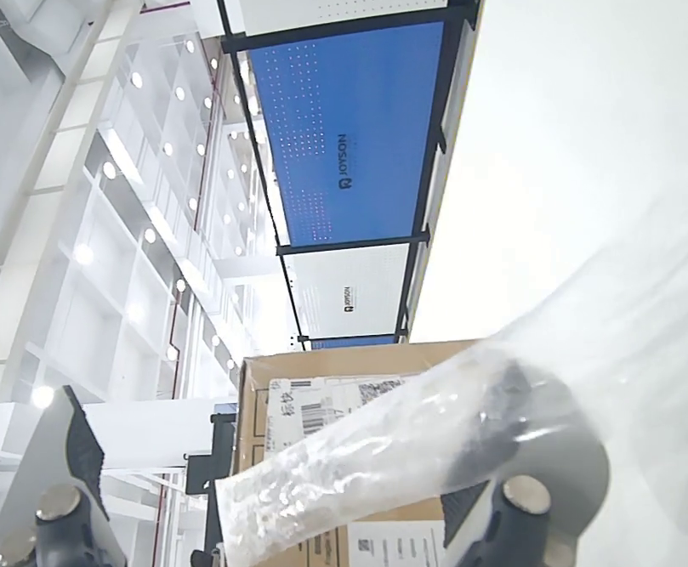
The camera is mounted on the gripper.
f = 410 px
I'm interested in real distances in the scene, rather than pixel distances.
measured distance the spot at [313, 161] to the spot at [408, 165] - 0.57 m
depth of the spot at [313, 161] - 2.53 m
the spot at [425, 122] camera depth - 2.38 m
